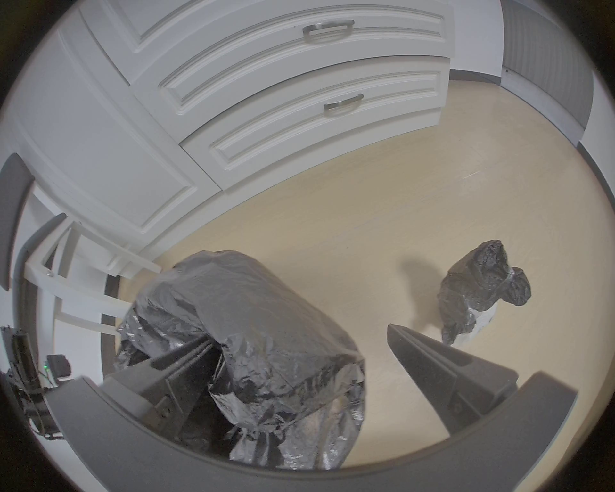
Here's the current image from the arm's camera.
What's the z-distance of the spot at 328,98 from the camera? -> Roughly 315 millimeters.
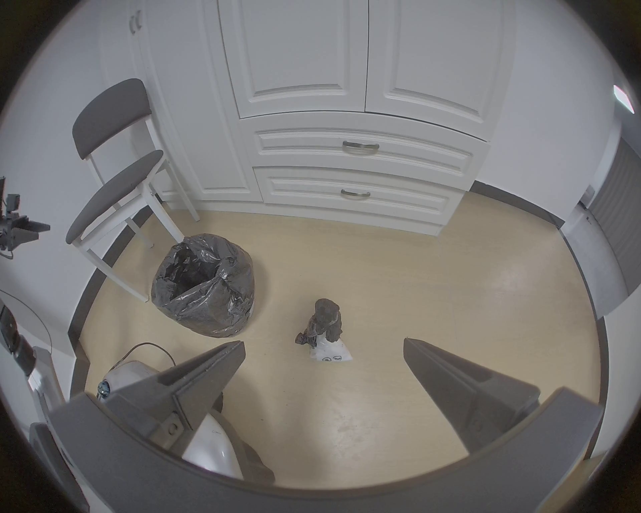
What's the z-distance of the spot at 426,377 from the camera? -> Roughly 65 millimeters.
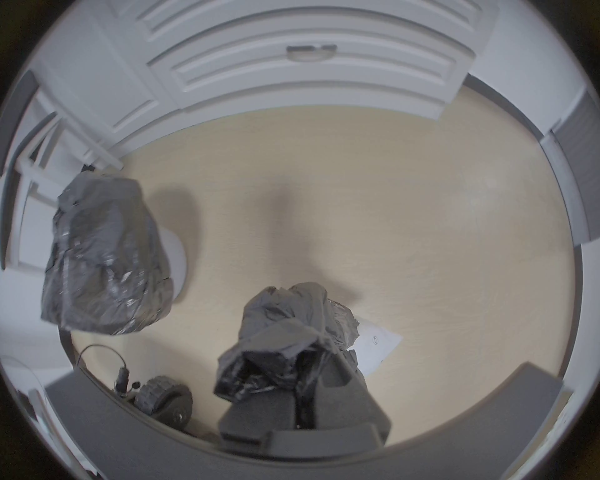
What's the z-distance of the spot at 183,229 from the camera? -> Roughly 329 millimeters.
